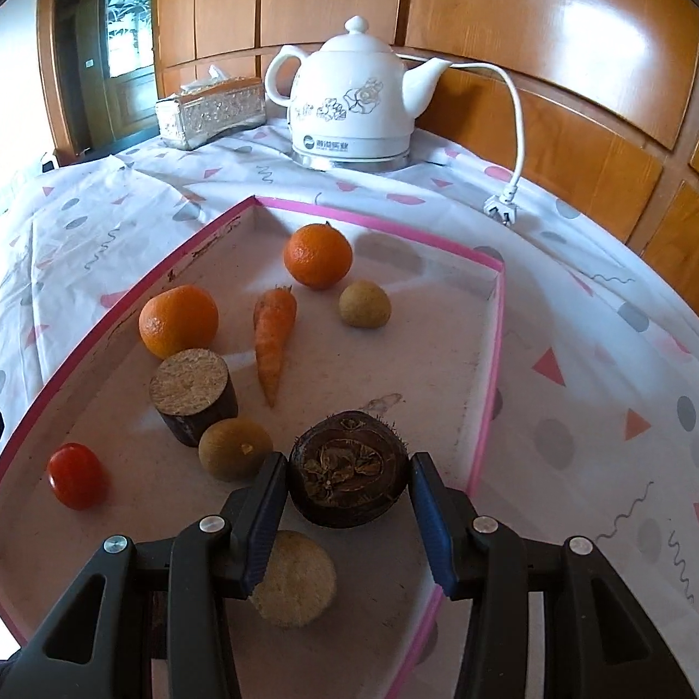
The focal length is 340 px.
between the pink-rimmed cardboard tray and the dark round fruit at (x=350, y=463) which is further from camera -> The farther one is the pink-rimmed cardboard tray.
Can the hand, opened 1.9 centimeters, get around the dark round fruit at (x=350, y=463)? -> No
